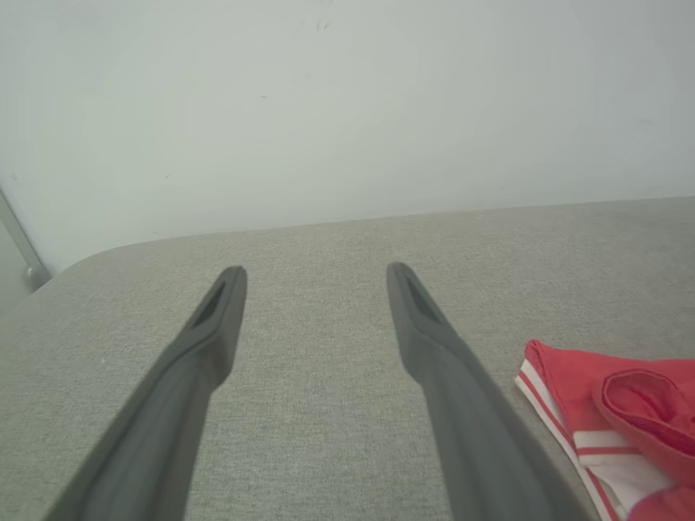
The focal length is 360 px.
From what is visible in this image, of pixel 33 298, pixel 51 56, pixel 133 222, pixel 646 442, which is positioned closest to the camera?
pixel 646 442

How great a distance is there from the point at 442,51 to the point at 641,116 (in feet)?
1.217

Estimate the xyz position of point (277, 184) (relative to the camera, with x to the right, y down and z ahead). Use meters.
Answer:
(-0.130, -0.144, 0.655)

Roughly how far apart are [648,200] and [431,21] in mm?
400

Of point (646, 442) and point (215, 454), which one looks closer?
point (646, 442)

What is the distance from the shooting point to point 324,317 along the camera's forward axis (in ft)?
1.000

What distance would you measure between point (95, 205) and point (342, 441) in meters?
0.715

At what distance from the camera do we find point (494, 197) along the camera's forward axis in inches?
26.39

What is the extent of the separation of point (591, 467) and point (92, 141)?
31.43 inches

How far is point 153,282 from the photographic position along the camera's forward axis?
1.274 feet

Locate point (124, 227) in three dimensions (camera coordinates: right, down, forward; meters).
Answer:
(-0.458, -0.068, 0.703)

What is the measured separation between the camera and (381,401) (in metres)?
0.234

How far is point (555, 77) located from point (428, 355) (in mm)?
664

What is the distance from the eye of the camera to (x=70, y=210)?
68.1cm

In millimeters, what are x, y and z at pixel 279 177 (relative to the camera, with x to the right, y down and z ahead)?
(-127, -155, 649)

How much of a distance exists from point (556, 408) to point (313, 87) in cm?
54.6

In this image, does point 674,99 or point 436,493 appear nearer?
point 436,493

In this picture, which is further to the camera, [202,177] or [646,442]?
[202,177]

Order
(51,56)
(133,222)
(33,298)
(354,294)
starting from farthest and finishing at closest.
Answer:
(133,222)
(51,56)
(33,298)
(354,294)

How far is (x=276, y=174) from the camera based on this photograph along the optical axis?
646 millimetres

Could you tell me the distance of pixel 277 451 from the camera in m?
0.211

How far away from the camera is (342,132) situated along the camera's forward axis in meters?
0.608

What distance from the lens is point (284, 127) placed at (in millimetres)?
602
